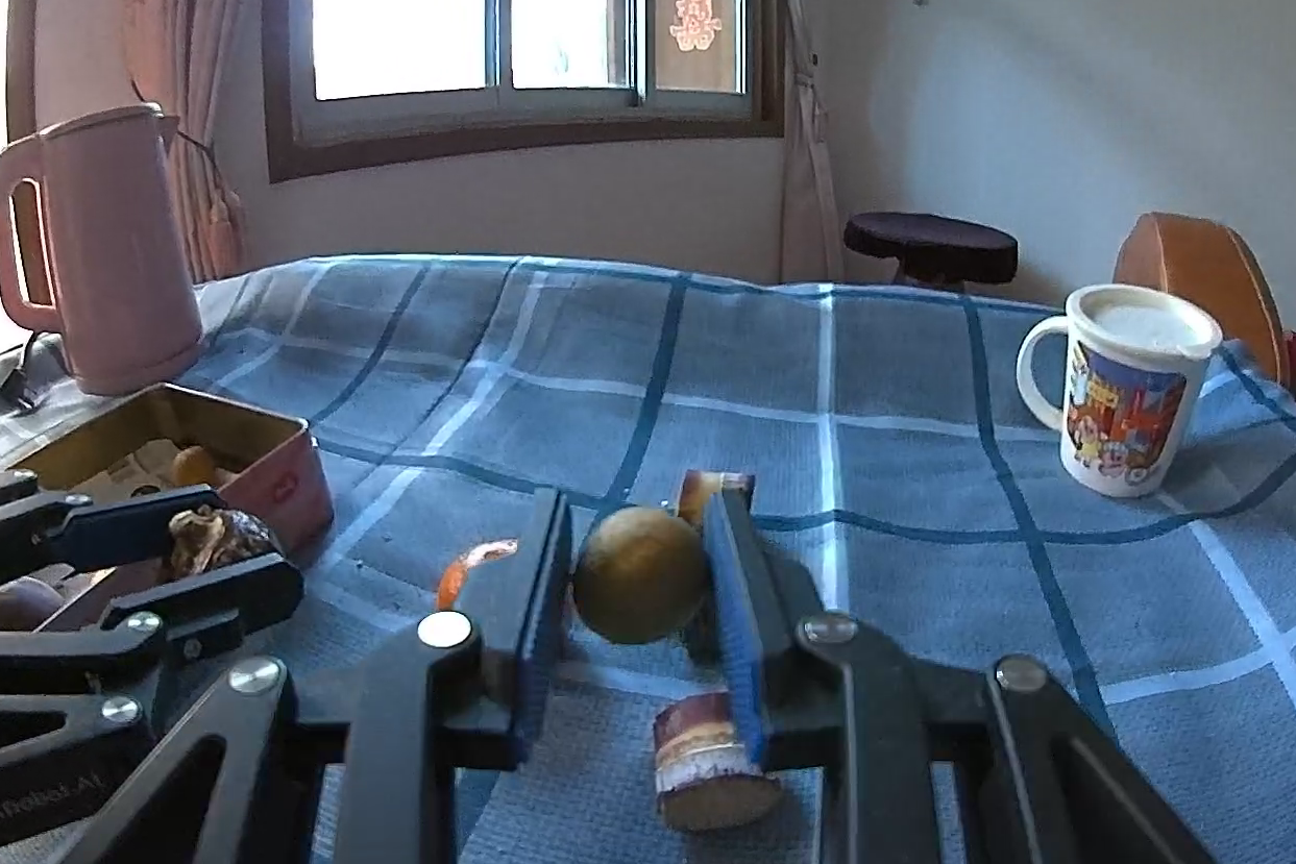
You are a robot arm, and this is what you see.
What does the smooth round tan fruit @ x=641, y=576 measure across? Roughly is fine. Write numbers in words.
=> twenty-three millimetres
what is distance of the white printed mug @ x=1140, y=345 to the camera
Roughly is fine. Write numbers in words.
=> two hundred thirty-nine millimetres
